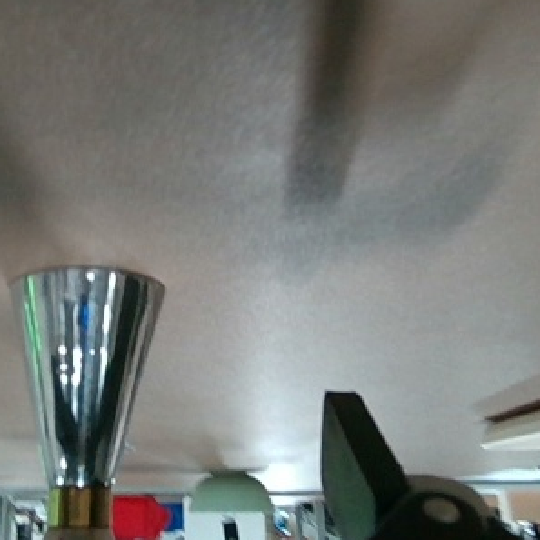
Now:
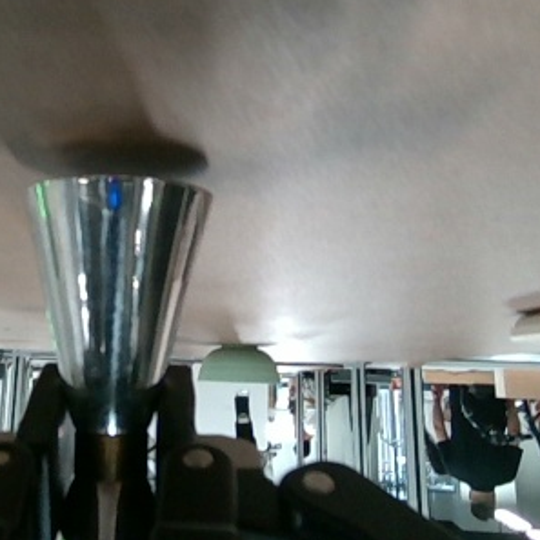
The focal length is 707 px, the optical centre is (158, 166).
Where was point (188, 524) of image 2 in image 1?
on the gripper
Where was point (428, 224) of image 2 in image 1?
[365, 327]
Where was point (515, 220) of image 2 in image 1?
[441, 320]
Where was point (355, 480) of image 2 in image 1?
on the gripper
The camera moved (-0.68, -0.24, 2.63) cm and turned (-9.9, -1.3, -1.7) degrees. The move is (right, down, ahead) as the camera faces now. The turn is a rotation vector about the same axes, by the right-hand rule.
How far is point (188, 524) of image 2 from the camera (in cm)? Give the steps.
In image 1: it moves with the camera, so can't triangulate
Depth by eye ≈ 9.4 cm
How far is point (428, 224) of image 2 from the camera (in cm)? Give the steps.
In image 1: (365, 327)
Lens distortion: small
With the camera's turn undone = (365, 327) rotated by (9.9, 1.3, 1.7) degrees = (374, 209)
Disparity in x = 374 - 428 = -54 px
Pixels from centre = 374 - 158 = 216 px
Depth = (focal length * move right - pixels from centre * move ahead) / disparity = (707 * (-0.68) - 216 * 2.63) / (-54) = (-480.76 - 568.08) / (-54) = -1048.84 / (-54) = 19.4 cm
